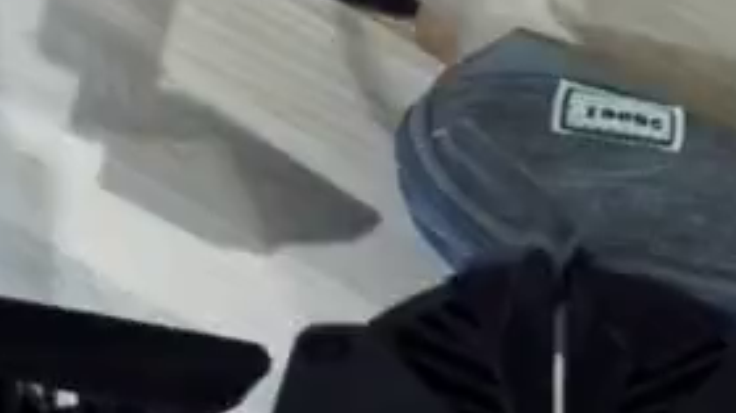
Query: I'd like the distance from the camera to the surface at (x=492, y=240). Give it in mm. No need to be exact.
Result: 242 mm
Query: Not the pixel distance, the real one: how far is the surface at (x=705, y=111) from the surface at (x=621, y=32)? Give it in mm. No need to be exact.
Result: 37 mm
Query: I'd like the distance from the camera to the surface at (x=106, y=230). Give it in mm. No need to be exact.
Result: 371 mm
